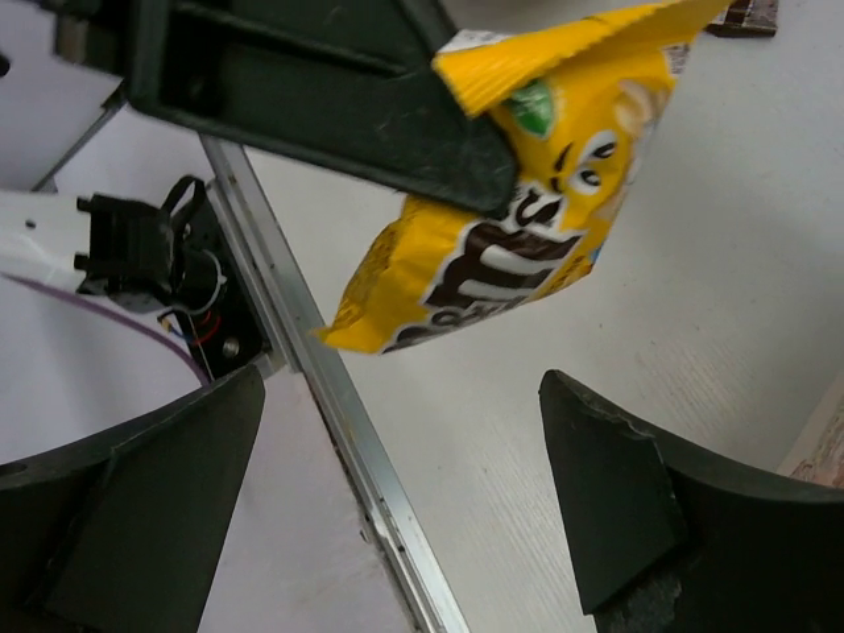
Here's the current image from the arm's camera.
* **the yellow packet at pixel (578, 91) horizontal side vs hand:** right
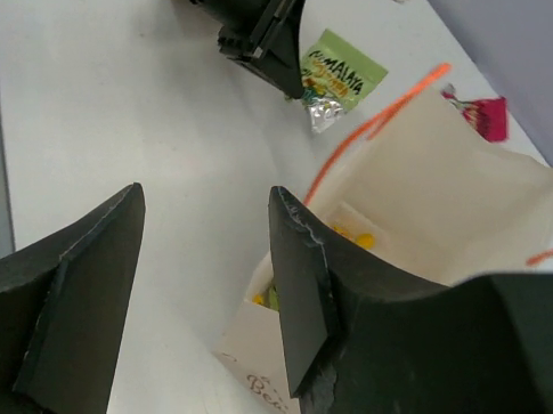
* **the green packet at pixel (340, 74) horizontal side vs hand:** right
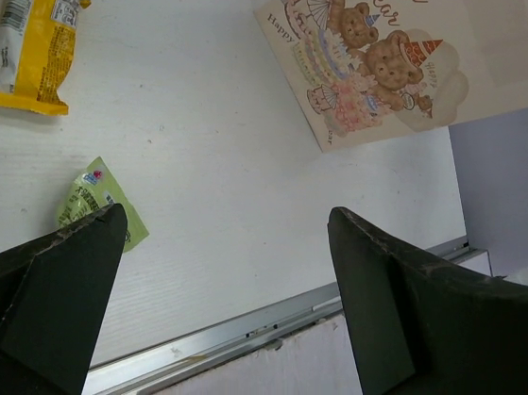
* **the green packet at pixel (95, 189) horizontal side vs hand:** left
